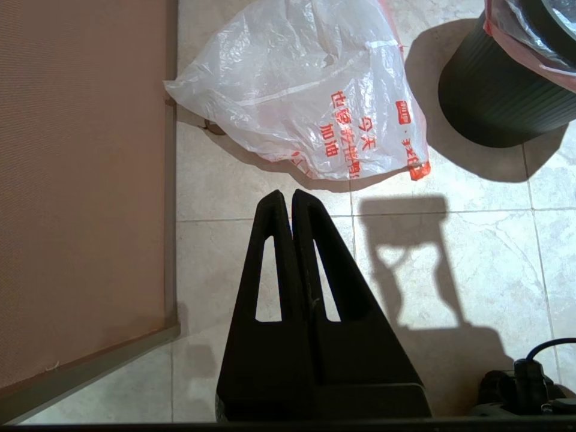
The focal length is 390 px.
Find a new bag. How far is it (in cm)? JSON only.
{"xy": [313, 90], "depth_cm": 60.6}
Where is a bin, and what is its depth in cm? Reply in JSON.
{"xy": [494, 102], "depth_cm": 57.1}
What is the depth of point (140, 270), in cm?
51.7
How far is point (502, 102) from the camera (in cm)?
55.6
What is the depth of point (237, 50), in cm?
66.9
